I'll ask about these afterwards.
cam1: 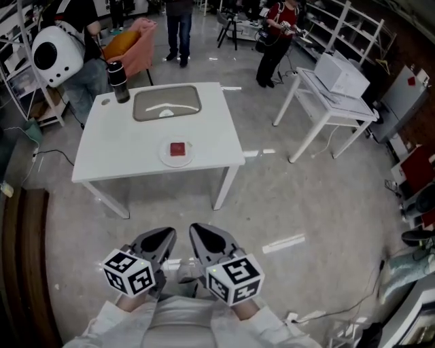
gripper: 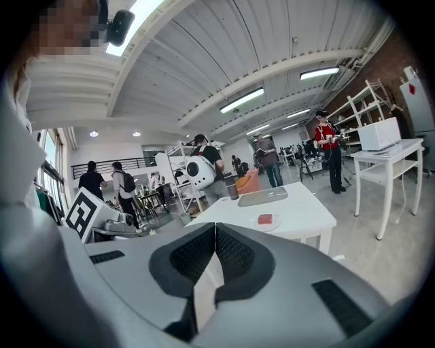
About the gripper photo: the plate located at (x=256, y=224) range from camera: 0.43 m
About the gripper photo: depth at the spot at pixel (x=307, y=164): 2.33 m
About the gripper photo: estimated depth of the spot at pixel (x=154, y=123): 2.43 m
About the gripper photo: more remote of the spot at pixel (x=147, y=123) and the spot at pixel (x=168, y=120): the spot at pixel (x=168, y=120)
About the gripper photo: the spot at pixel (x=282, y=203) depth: 0.53 m
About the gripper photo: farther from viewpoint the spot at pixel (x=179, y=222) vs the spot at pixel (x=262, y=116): the spot at pixel (x=262, y=116)
